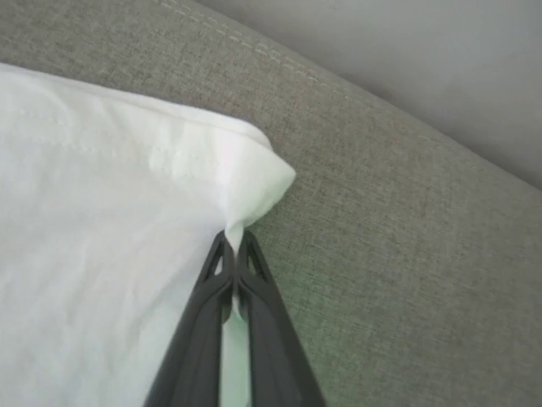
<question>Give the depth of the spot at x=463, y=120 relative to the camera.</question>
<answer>Somewhere near 24.7 centimeters.</answer>
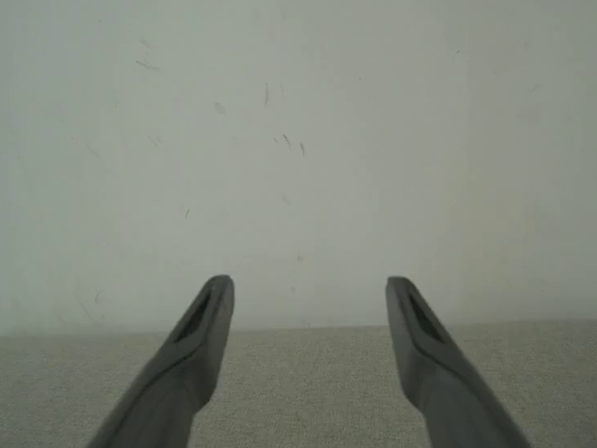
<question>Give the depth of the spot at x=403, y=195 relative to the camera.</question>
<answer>Somewhere near 50.5 centimeters.</answer>
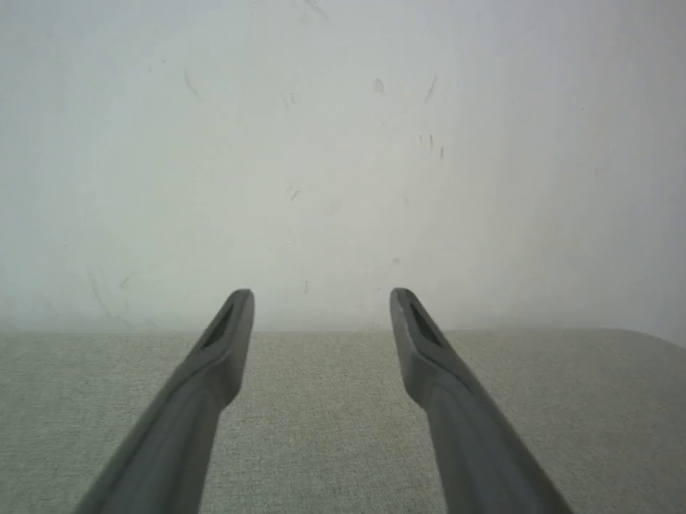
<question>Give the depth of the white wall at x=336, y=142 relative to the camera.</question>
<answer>Somewhere near 40.5 centimeters.</answer>
